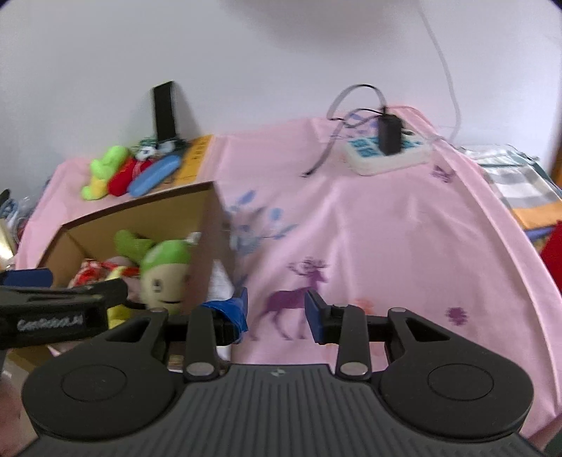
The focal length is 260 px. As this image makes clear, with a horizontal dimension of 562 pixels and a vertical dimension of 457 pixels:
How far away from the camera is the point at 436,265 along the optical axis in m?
0.296

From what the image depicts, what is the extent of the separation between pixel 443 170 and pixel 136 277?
563 millimetres

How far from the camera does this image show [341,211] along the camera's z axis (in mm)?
400

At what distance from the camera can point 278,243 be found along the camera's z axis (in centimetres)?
37.7

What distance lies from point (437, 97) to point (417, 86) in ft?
0.279

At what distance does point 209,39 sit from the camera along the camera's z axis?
1.708 ft

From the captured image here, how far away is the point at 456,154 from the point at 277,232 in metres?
0.424

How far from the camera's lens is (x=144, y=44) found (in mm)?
501

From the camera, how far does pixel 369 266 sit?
320 millimetres

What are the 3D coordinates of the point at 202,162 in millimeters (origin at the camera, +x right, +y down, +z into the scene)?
(-189, -164, 609)

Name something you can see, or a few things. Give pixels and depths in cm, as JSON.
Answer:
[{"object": "worktop", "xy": [403, 246], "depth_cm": 33.0}]

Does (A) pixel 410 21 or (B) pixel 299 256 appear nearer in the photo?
(B) pixel 299 256

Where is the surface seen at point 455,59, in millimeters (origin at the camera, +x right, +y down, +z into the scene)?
(529, -509, 528)

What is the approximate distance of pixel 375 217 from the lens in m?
0.378

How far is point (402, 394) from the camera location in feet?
0.150

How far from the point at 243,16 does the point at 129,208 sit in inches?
20.87

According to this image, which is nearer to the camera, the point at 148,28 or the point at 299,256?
the point at 299,256

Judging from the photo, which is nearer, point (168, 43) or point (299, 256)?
point (299, 256)
